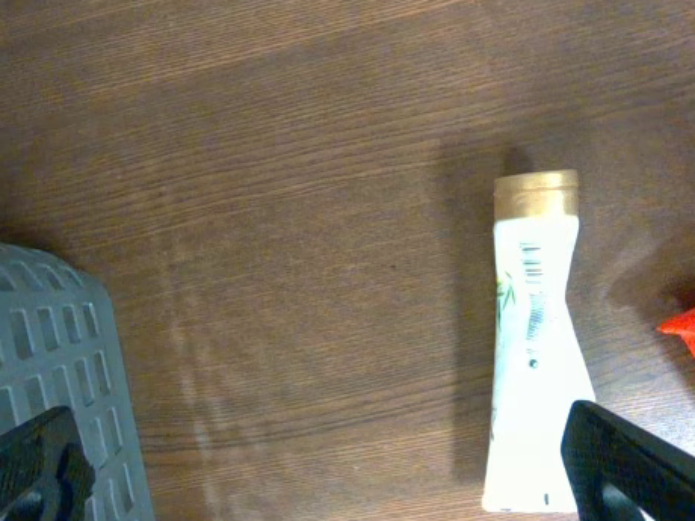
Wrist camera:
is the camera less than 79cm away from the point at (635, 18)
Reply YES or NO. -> YES
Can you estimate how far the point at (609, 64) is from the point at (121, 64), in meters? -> 0.344m
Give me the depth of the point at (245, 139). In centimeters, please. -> Estimated at 34.9cm.
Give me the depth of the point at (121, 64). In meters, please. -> Its depth is about 0.356m.
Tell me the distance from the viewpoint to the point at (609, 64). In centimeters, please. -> Looks like 33.1cm.
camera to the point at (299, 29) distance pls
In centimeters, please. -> Roughly 34.6cm.
